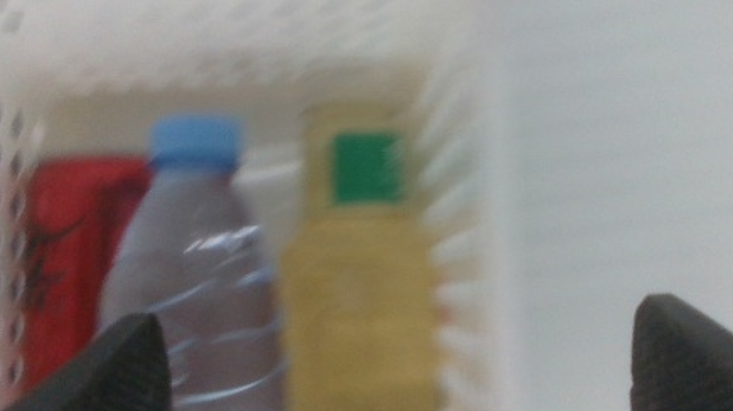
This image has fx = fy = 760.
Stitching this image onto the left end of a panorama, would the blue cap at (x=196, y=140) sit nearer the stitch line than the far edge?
No.

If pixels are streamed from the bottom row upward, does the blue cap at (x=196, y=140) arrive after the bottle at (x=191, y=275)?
Yes.

